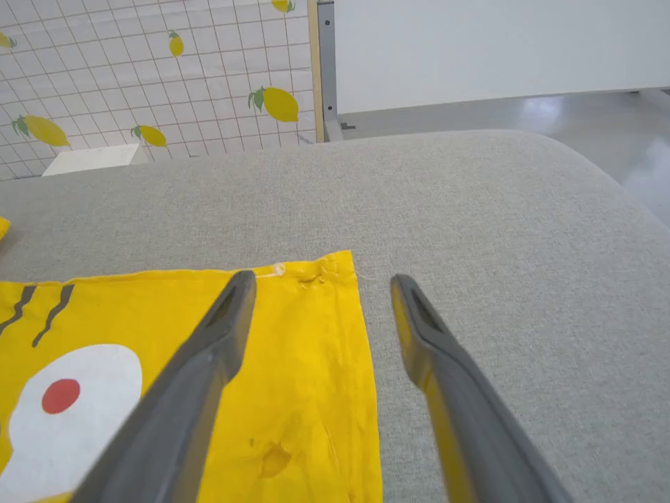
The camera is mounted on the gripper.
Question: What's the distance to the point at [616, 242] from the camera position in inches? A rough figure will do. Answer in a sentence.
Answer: The estimated depth of the point at [616, 242] from the camera is 12 in.

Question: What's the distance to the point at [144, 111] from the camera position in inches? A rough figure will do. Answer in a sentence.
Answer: The estimated depth of the point at [144, 111] from the camera is 31 in.

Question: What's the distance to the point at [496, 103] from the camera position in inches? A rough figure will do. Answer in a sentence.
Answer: The estimated depth of the point at [496, 103] from the camera is 43 in.

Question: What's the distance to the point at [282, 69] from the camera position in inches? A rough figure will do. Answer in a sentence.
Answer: The estimated depth of the point at [282, 69] from the camera is 30 in.

